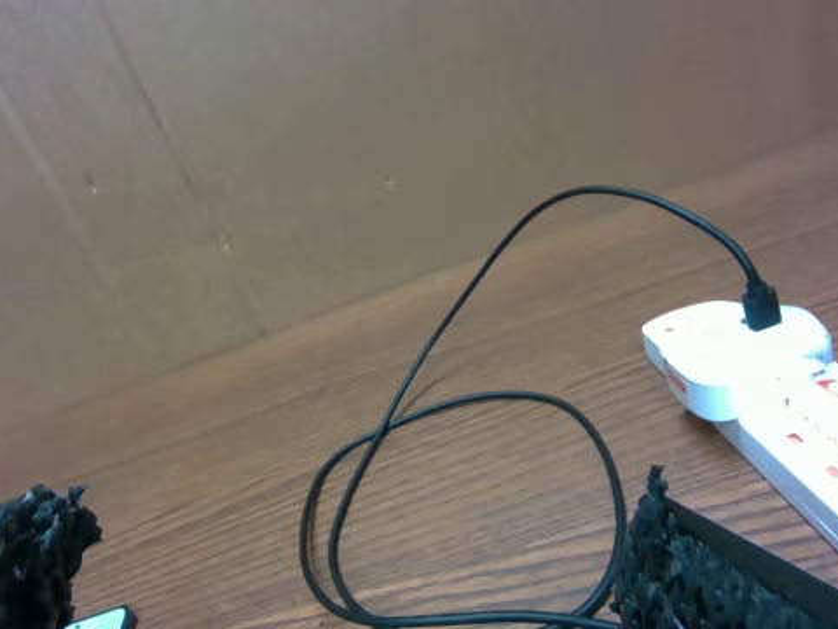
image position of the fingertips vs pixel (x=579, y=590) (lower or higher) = higher
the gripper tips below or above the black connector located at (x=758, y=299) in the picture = below
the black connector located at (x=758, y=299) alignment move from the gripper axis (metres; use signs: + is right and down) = [0.191, 0.035]
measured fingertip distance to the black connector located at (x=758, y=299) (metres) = 0.263
